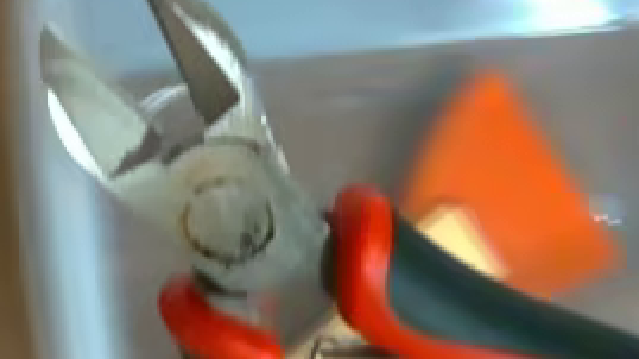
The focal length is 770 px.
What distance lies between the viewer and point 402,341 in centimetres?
7.8

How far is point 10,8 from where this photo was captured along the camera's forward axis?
30.1 cm

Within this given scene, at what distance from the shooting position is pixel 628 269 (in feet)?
1.113

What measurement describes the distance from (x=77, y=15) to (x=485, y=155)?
171mm

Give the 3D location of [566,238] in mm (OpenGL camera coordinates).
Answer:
(100, -25, -326)

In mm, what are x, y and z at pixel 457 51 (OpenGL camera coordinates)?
(57, 54, -339)

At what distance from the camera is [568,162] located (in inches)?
13.45

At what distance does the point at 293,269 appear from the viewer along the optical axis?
0.079 m

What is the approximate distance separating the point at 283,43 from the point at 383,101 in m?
0.048

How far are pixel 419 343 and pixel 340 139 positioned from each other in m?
0.246

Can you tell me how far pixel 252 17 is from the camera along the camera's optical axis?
28.8cm

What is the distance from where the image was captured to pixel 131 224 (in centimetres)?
29.7

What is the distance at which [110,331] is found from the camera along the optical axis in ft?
0.950

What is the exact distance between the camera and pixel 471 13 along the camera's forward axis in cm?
32.6

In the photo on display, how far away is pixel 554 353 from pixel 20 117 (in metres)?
0.262

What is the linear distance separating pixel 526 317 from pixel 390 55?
261 millimetres

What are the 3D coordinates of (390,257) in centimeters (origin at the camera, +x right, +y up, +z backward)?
(0.7, -0.8, -7.7)
